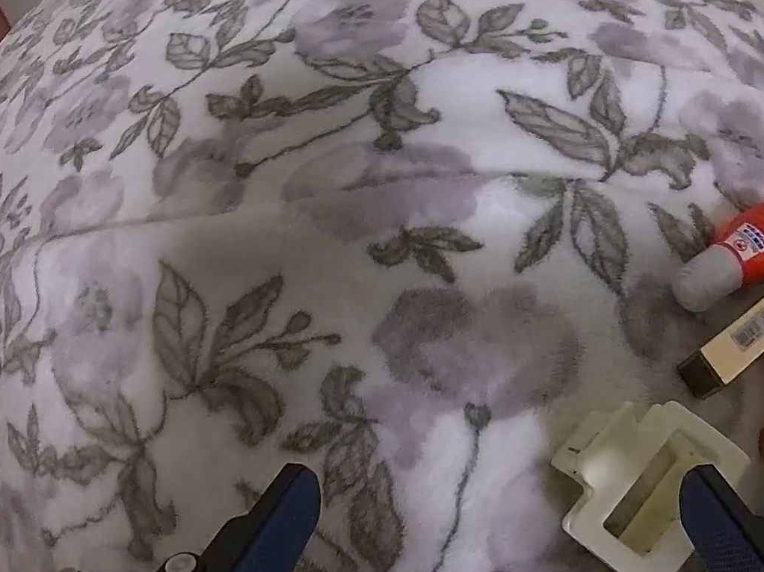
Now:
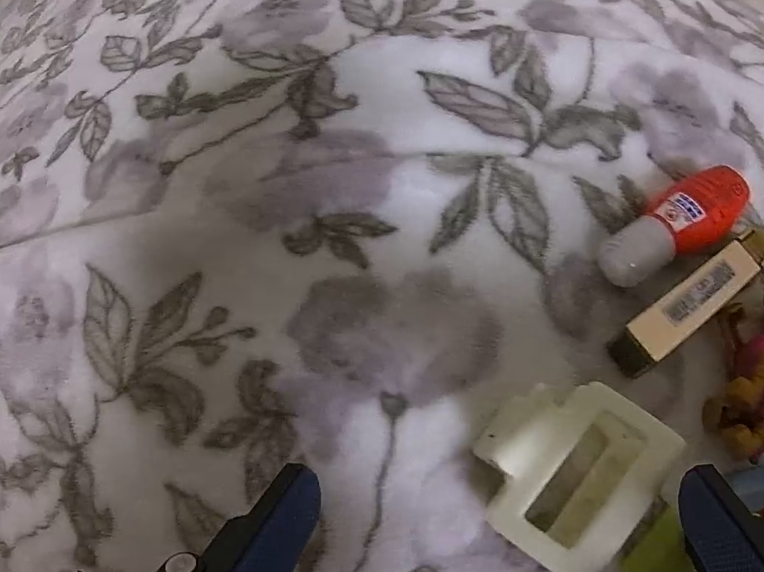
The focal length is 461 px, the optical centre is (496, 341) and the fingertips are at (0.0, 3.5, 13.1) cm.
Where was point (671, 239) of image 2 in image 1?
[739, 268]
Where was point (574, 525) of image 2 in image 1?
[644, 535]
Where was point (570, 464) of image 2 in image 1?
[644, 477]
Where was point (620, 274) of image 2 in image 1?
[691, 299]
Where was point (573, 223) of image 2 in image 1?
[648, 248]
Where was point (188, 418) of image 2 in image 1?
[265, 420]
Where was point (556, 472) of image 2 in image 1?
[633, 485]
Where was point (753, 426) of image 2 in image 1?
out of view
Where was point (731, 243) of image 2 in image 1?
out of view
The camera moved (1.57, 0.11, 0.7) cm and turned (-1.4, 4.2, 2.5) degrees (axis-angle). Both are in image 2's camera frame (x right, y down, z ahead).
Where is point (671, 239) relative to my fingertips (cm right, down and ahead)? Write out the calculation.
In image 1: (739, 268)
Lens distortion: too large to triangulate
Estimated depth ≈ 14.8 cm
Right of the camera ≈ 6.0 cm
Down from the camera ≈ -3.5 cm
Offset = (right, down, depth) − fingertips = (6.0, -3.5, 14.8) − (0.0, 3.5, 13.1) = (6.0, -7.0, 1.7) cm
Between the fingers? no
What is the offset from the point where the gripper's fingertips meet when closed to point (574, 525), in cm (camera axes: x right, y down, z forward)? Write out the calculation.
In image 1: (644, 535)
Lens distortion: too large to triangulate
Estimated depth ≈ 11.2 cm
Right of the camera ≈ 2.0 cm
Down from the camera ≈ 4.8 cm
Offset = (right, down, depth) − fingertips = (2.0, 4.8, 11.2) − (0.0, 3.5, 13.1) = (2.0, 1.3, -1.9) cm
Between the fingers? maybe
